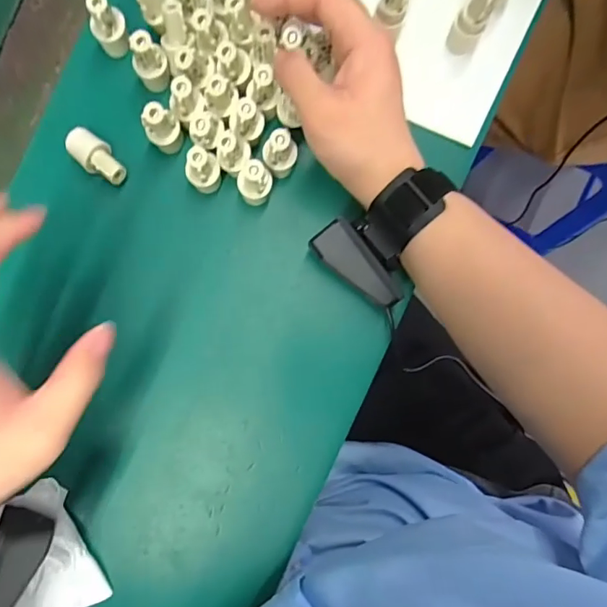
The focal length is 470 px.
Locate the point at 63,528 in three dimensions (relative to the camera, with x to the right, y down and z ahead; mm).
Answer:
(-175, 164, 315)

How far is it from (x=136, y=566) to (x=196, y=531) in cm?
5.2

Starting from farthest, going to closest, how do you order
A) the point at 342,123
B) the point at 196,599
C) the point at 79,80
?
the point at 79,80
the point at 196,599
the point at 342,123

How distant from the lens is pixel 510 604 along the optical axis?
191 mm

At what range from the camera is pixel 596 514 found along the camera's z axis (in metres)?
0.249

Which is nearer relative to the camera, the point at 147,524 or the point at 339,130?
the point at 339,130

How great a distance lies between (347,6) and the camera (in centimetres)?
29.2

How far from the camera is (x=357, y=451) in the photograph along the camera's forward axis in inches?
17.83

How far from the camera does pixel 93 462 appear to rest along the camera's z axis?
32.9 centimetres

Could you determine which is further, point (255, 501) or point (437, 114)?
point (437, 114)

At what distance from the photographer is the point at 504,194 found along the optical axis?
3.588 ft

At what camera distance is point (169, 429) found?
337 millimetres

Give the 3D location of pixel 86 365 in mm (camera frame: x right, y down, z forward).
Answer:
(-108, 31, 224)

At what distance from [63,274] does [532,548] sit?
0.366m

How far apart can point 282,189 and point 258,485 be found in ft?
0.727

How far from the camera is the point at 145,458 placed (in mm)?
332

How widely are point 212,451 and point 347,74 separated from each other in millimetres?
266

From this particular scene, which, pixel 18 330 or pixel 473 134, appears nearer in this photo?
pixel 18 330

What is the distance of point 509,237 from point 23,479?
299mm

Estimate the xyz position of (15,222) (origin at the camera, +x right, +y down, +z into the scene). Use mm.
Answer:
(-134, -36, 214)

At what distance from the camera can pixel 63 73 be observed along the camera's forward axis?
363mm

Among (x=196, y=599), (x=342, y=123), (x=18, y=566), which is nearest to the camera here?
(x=18, y=566)

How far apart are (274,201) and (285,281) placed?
60 mm
